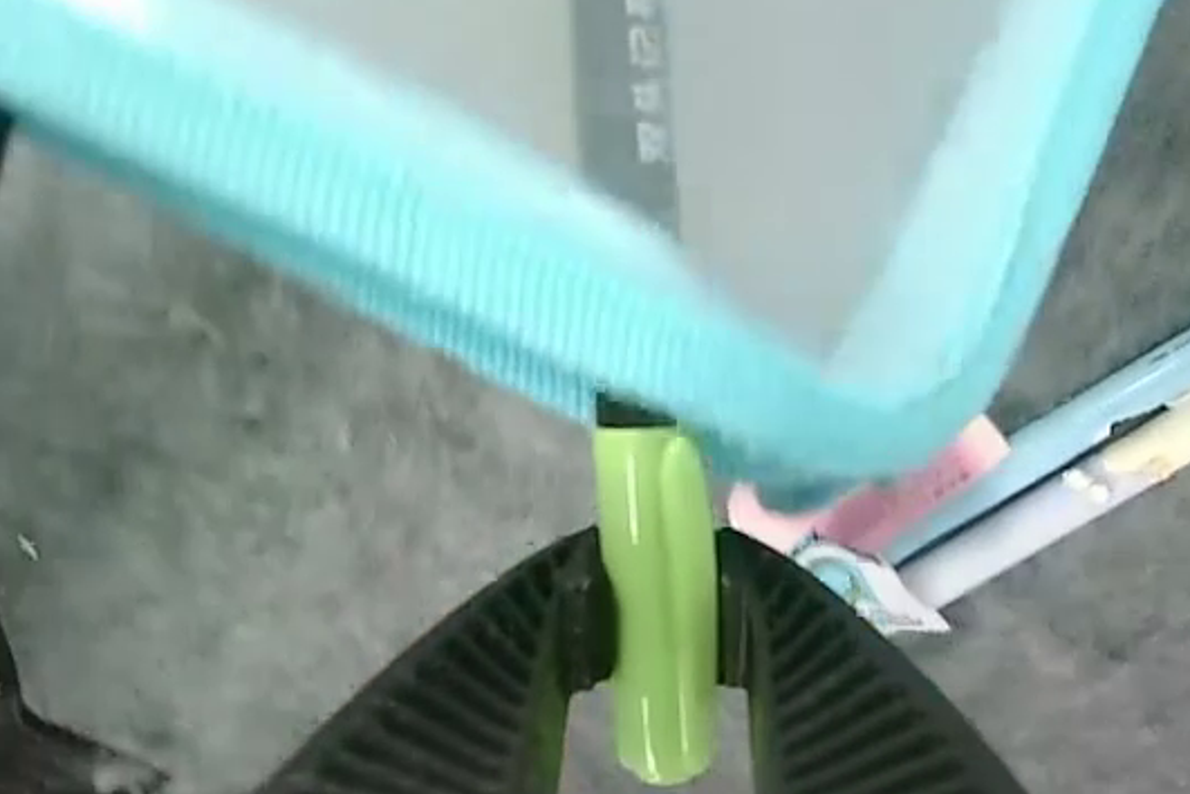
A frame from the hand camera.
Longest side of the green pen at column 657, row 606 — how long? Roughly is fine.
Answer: close to 5 cm
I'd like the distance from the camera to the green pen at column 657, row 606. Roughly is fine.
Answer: Looks like 12 cm.
